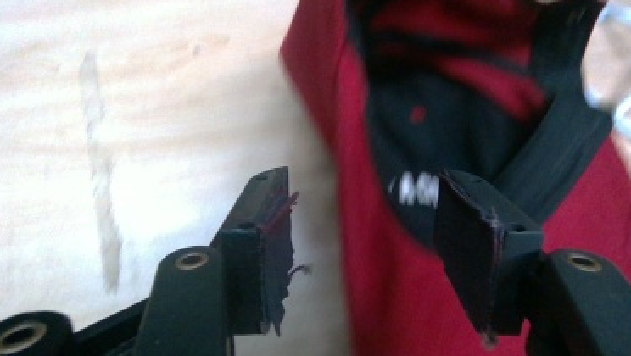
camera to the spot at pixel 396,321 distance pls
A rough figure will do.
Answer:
6 inches
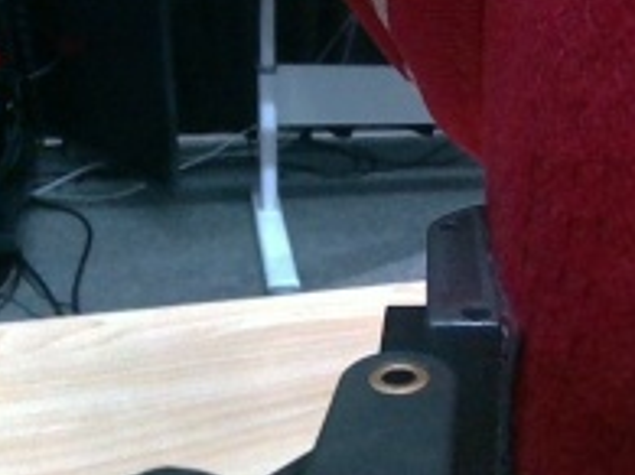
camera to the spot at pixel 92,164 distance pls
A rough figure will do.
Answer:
78 inches
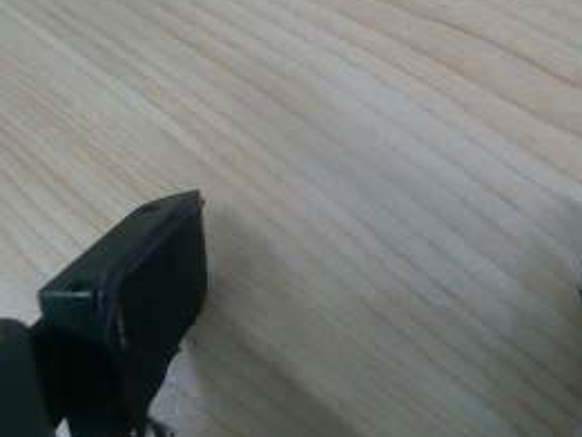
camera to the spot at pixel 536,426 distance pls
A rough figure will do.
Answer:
4 inches
